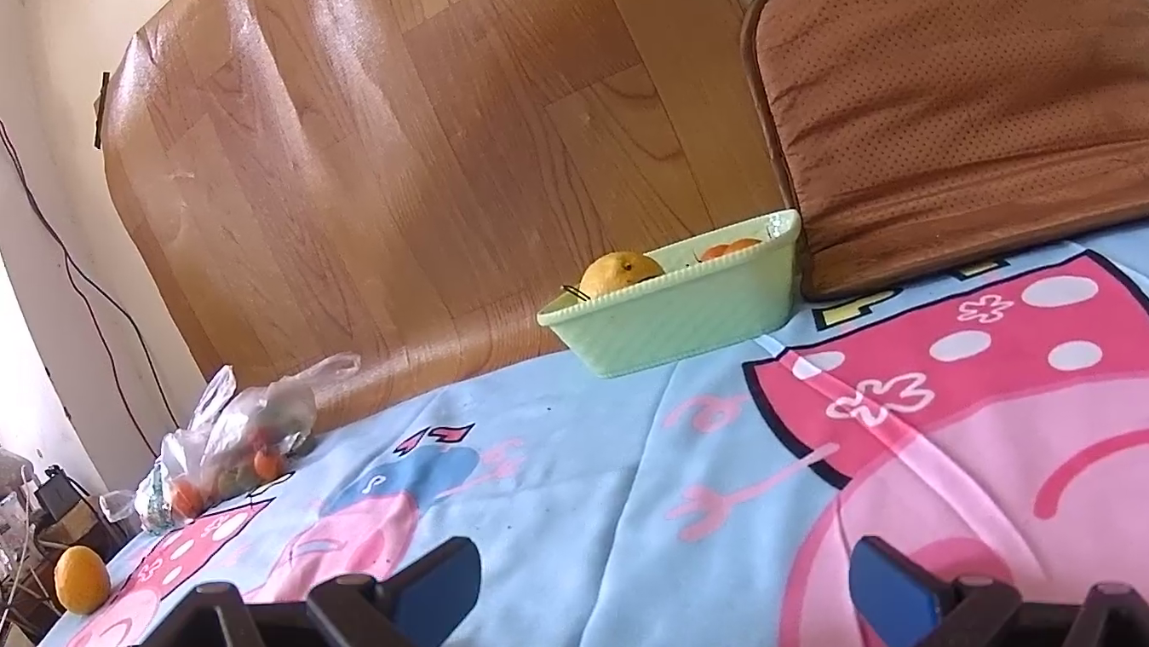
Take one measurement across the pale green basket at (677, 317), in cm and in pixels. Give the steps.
True size: about 15.5 cm
Edges: (551, 331), (797, 268)
Size in pixels = sqrt((797 - 551)^2 + (331 - 268)^2) = 254 px
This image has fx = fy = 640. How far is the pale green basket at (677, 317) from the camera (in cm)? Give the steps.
Distance = focal length * true size / size in pixels = 640 * 15.5 / 254 = 39.1 cm
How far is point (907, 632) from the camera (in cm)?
10.0
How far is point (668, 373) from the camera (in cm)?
36.6
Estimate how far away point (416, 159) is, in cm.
50.9
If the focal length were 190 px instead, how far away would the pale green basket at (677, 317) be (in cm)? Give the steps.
Distance = focal length * true size / size in pixels = 190 * 15.5 / 254 = 11.6 cm
